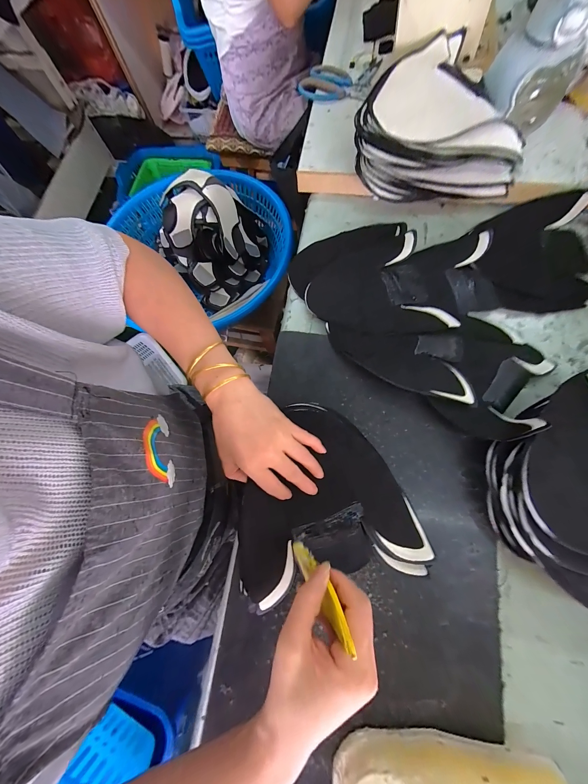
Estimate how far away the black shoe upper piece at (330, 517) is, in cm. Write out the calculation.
Edges: (282, 408), (282, 598)
True span ≈ 22.8 cm
Apparent span = 598 − 408 = 190 px
Focal length ≈ 260 px
Depth = focal length × true span / apparent span = 260 × 22.8 / 190 = 31.2 cm
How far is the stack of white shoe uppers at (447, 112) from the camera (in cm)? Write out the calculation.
Edges: (442, 29), (441, 198)
True span ≈ 26.9 cm
Apparent span = √((442 − 441)² + (198 − 29)²) = 169 px
Depth = focal length × true span / apparent span = 260 × 26.9 / 169 = 41.4 cm
